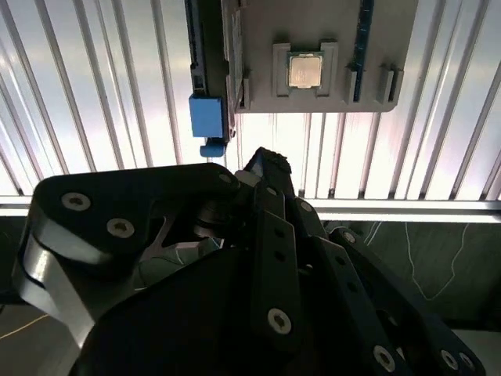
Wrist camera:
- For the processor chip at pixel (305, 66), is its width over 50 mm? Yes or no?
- no
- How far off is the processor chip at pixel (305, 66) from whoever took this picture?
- around 0.313 m
